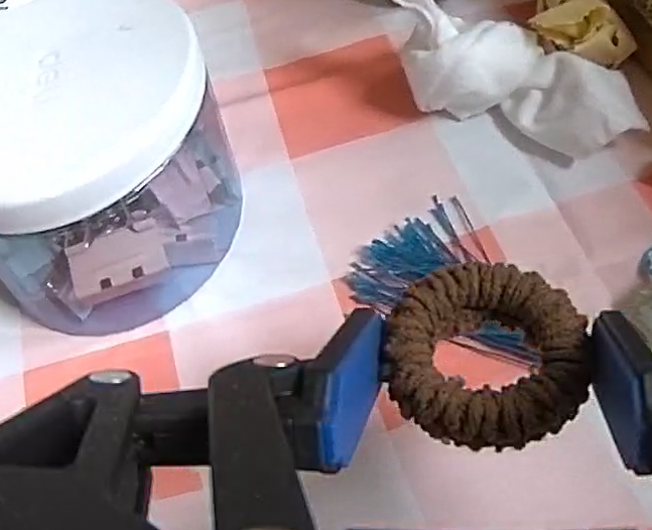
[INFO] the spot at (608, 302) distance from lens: 225 millimeters
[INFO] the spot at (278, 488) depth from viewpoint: 78 millimeters
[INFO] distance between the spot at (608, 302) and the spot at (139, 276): 148 millimeters
